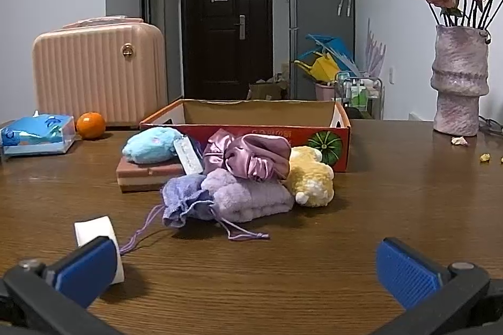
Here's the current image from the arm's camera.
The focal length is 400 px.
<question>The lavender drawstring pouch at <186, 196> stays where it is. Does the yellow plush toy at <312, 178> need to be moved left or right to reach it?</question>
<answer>left</answer>
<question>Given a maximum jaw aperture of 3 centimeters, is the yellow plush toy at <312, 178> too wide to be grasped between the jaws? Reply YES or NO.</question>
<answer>YES</answer>
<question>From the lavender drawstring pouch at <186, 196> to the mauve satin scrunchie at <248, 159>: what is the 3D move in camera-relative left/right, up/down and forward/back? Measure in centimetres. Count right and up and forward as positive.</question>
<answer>6.6, 4.0, 0.4</answer>
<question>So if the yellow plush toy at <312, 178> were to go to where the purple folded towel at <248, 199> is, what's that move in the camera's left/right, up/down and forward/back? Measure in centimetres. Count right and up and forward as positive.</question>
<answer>-7.5, -2.1, -3.1</answer>
